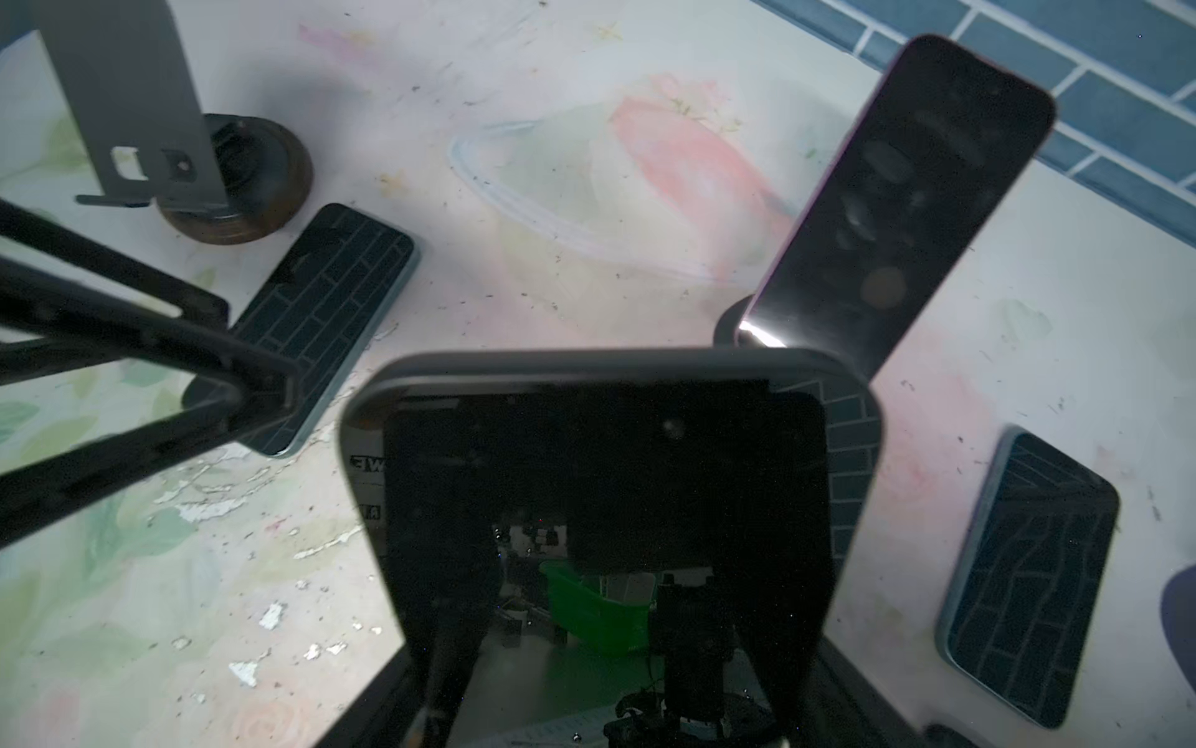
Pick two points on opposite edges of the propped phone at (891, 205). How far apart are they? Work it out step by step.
Real size ~ 7.0 cm
Edge pixels: (830, 167), (965, 251)
Apparent size = sqrt((965 - 830)**2 + (251 - 167)**2) = 159 px
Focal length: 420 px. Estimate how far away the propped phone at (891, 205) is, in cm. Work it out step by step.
Depth = focal length * real size / apparent size = 420 * 7.0 / 159 = 18.5 cm
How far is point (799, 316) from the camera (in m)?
0.214
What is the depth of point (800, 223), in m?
0.204
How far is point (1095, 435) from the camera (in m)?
0.288
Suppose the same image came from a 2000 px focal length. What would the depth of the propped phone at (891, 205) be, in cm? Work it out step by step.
Depth = focal length * real size / apparent size = 2000 * 7.0 / 159 = 88.1 cm
